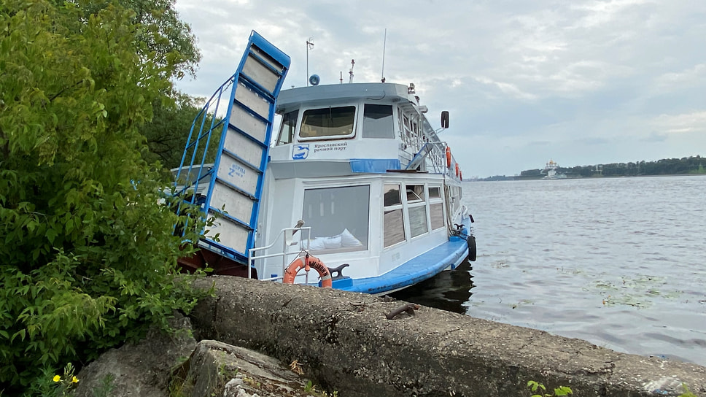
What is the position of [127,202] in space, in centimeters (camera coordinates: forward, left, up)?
(373, 166, -3)

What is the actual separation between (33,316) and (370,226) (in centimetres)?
638

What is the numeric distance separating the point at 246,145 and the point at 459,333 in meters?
6.08

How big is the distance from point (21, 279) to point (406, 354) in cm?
250

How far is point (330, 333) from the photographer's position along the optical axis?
357 centimetres

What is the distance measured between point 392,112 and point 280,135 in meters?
2.72

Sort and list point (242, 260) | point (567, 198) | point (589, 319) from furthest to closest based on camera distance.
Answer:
1. point (567, 198)
2. point (589, 319)
3. point (242, 260)

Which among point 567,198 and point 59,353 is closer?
point 59,353

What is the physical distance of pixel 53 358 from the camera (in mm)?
3230

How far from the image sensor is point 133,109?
3.46 meters

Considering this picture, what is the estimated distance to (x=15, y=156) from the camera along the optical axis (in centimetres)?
342

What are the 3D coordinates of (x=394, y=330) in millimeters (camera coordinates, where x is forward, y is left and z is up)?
(3361, -274, -877)

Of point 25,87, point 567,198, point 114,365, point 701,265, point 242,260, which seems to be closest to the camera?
point 25,87

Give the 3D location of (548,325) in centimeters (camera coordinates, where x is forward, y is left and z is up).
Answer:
(957, -371, -241)

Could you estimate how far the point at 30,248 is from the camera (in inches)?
140

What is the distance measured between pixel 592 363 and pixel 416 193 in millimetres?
8116

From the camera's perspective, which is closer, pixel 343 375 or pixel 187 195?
pixel 343 375

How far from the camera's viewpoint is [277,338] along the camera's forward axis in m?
3.83

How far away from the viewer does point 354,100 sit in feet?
36.1

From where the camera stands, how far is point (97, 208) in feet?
11.7

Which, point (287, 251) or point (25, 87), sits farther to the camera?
point (287, 251)

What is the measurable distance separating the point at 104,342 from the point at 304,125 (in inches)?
313

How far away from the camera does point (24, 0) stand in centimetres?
334
